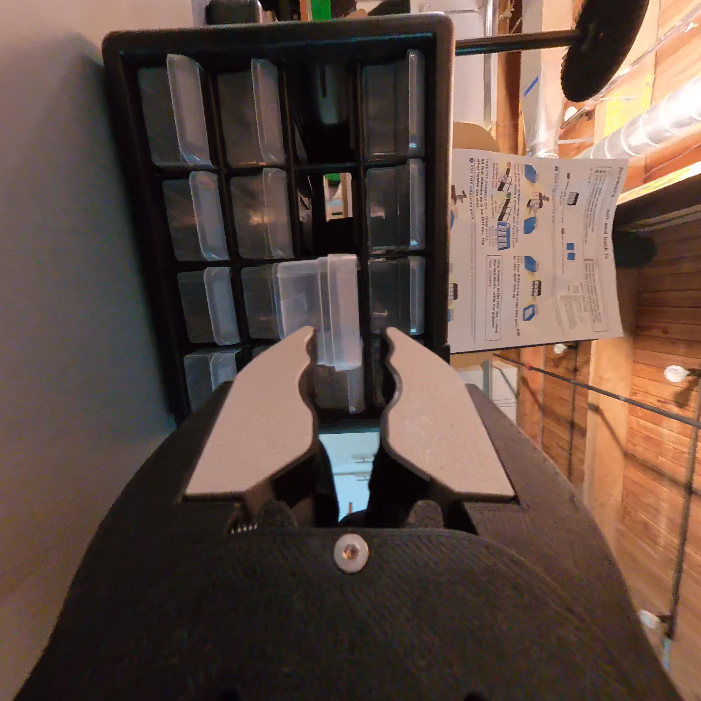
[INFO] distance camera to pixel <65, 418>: 14.8 centimeters
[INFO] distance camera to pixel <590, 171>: 45.3 centimeters
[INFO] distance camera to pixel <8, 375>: 12.4 centimeters
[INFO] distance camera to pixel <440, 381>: 9.5 centimeters
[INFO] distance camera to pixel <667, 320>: 244.6 centimeters
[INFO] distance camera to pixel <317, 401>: 23.5 centimeters
